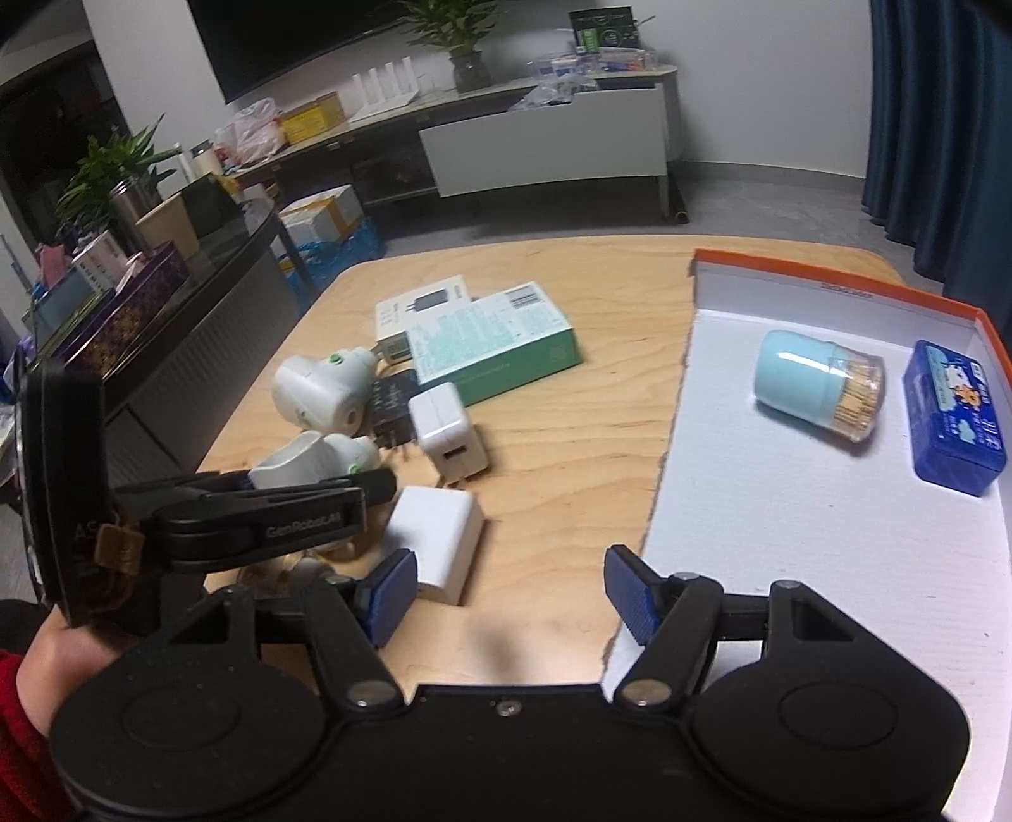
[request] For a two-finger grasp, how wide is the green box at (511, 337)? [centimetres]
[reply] Looks like 9.9cm.
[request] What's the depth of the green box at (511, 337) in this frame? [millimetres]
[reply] Somewhere near 288mm.
